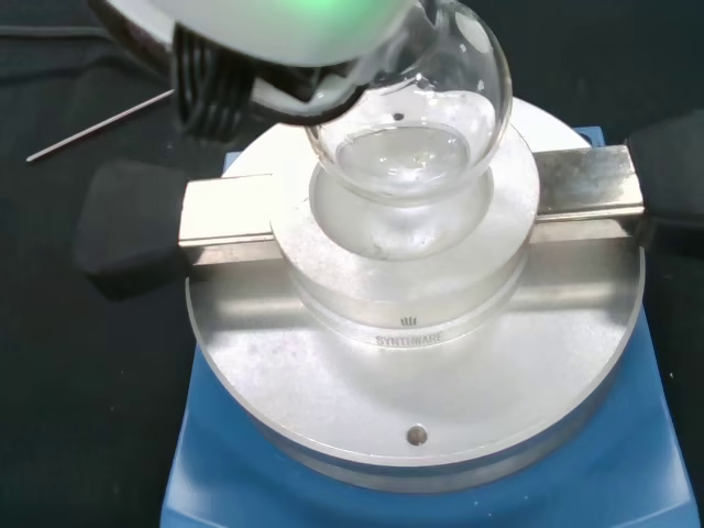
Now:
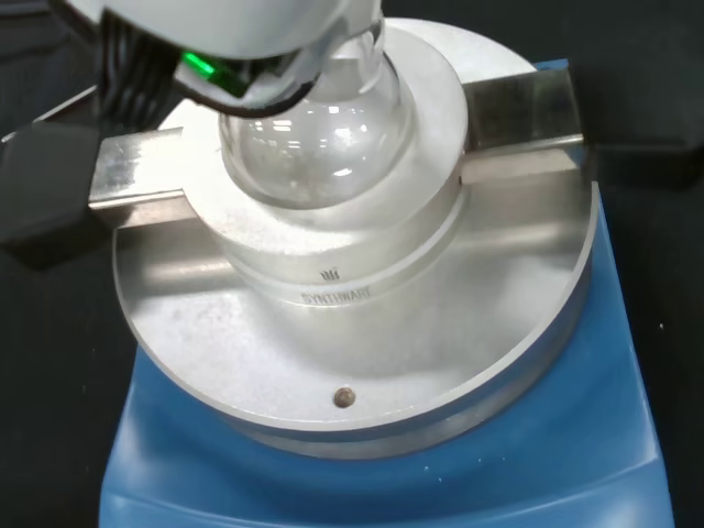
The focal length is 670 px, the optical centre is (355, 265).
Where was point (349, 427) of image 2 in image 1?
[422, 463]
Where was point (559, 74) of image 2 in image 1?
[619, 150]
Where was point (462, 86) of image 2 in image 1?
[533, 155]
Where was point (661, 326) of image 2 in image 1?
[671, 375]
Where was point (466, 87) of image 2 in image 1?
[536, 156]
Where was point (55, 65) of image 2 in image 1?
[82, 88]
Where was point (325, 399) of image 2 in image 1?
[398, 436]
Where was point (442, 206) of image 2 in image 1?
[514, 263]
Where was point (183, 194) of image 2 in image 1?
[273, 238]
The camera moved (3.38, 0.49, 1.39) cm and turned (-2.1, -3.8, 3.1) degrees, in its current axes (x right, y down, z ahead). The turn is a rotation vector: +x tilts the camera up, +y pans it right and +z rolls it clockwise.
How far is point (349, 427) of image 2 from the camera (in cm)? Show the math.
In image 1: (422, 463)
Lens distortion: small
Corrected for the turn = (422, 463) rotated by (2.1, 3.8, -3.1) degrees = (476, 433)
Parallax in x = 476 - 349 = 127 px
Pixels from centre = 476 - 355 = 121 px
Depth = (focal length · move right - pixels from centre · move ahead) / parallax = (670 · 3.38 - 121 · 1.39) / 127 = (2264.6 - 168.19) / 127 = 2096.41 / 127 = 16.5 cm
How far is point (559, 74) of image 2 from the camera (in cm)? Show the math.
In image 1: (619, 150)
Lens distortion: small
Corrected for the turn = (619, 150) rotated by (2.1, 3.8, -3.1) degrees = (666, 105)
Parallax in x = 666 - 559 = 107 px
Pixels from centre = 666 - 355 = 311 px
Depth = (focal length · move right - pixels from centre · move ahead) / parallax = (670 · 3.38 - 311 · 1.39) / 107 = (2264.6 - 432.29) / 107 = 1832.31 / 107 = 17.1 cm
